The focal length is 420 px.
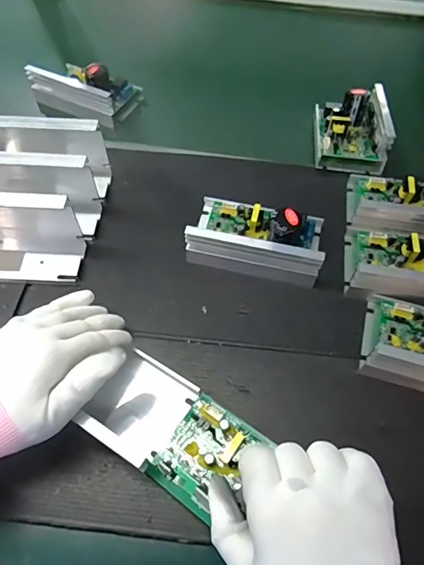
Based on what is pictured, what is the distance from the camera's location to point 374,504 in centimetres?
22.7

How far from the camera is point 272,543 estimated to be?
218 mm

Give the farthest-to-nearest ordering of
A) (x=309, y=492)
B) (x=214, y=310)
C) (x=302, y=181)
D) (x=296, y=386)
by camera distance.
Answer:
1. (x=302, y=181)
2. (x=214, y=310)
3. (x=296, y=386)
4. (x=309, y=492)

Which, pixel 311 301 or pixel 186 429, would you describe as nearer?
pixel 186 429

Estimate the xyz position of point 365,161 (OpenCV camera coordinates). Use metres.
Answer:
(0.180, -0.142, 0.496)

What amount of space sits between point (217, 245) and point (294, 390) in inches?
5.81

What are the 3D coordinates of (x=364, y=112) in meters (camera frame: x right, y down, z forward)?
(0.185, -0.207, 0.513)

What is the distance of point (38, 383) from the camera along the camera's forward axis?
0.280m

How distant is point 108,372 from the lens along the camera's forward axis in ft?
0.950

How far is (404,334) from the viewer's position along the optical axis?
0.379m

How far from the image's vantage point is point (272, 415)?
35.6 cm

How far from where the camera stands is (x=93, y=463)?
33.5 centimetres

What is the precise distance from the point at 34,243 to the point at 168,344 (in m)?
0.176

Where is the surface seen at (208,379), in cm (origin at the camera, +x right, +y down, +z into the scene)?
(-0.3, 8.4, 36.8)

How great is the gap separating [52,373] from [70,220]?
0.182m

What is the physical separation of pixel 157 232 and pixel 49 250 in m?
0.112

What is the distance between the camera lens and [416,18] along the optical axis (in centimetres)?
70.5

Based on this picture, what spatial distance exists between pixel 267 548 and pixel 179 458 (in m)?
0.117

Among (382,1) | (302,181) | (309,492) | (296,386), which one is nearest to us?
(309,492)

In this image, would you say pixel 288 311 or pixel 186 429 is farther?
pixel 288 311

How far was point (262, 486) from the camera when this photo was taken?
9.05 inches

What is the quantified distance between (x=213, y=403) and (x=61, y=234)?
22.8 centimetres

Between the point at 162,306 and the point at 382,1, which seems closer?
the point at 162,306
